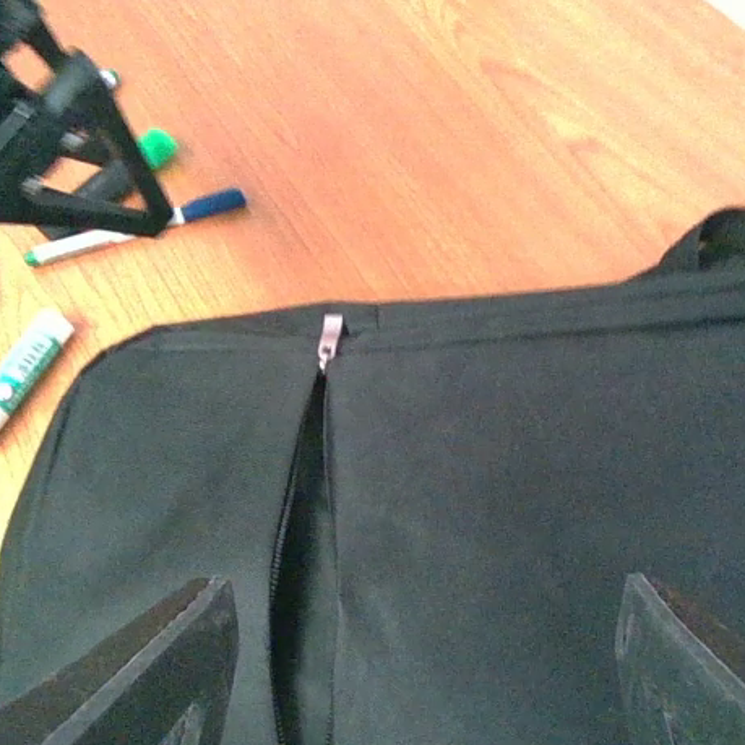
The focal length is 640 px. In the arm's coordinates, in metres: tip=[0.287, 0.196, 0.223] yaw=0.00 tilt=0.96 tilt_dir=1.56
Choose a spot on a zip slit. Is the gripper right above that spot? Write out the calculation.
Zip slit: at (296, 536)
Going straight down, the gripper lands at: (425, 678)
Error right in the image ≈ -0.045 m
Error up in the image ≈ 0.045 m
Image right, in the arm's axes = (cos(yaw), sin(yaw)) = (cos(0.00), sin(0.00)) = (1.000, 0.000)
Image up, in the arm's axes = (-sin(yaw), cos(yaw)) = (0.000, 1.000)
Move = error right * image right + error up * image up = -0.045 * (1.000, 0.000) + 0.045 * (0.000, 1.000) = (-0.045, 0.045) m
Target = tip + move = (0.287, 0.196) + (-0.045, 0.045) = (0.242, 0.241) m
Length of the move = sqrt((-0.045)^2 + 0.045^2) = 0.064 m
Lined up (within 0.02 m)? 0.064 >= 0.02, so no
